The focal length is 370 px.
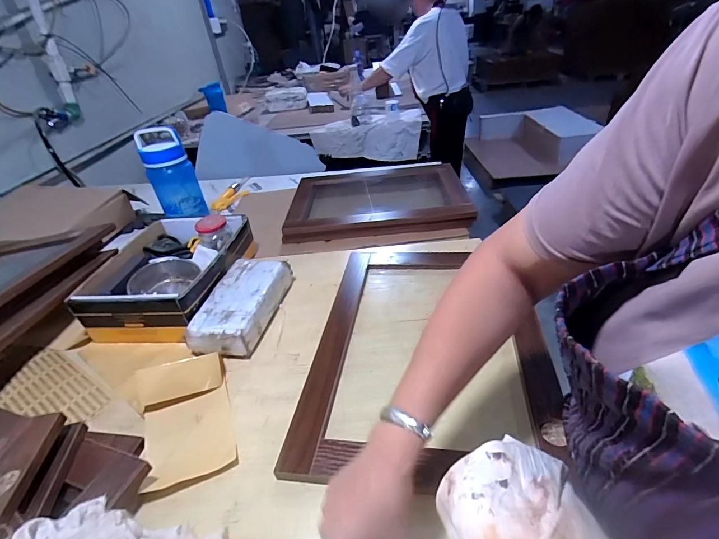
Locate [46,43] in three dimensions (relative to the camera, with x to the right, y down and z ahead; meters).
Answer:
(-1.100, -0.798, 1.339)

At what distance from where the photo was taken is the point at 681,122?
190 mm

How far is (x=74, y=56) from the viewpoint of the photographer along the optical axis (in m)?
1.44

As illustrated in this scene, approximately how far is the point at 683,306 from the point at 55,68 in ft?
6.25

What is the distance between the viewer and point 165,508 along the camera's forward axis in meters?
0.43

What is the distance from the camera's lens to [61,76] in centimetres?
140.1

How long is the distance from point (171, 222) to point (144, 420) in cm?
48.9

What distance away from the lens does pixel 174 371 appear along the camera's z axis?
542 mm

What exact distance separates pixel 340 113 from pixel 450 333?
219.5cm

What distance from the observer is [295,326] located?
664 mm

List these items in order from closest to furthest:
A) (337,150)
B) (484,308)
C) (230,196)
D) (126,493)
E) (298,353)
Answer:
(484,308) < (126,493) < (298,353) < (230,196) < (337,150)

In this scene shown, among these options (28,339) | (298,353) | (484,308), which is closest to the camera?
(484,308)

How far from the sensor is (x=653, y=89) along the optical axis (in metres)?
0.21

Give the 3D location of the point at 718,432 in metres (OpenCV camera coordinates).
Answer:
(0.196, 0.089, 0.194)

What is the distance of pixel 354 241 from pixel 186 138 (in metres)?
1.55

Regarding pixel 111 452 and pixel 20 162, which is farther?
pixel 20 162

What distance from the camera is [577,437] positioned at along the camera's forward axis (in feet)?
1.01

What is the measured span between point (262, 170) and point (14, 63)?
3.300 feet

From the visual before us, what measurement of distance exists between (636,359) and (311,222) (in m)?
0.77

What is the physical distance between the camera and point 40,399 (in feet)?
1.94

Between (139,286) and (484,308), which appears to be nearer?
(484,308)

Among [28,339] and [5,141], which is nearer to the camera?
[28,339]

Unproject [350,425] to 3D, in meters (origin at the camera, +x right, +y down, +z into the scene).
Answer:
(-0.011, 0.203, 0.482)
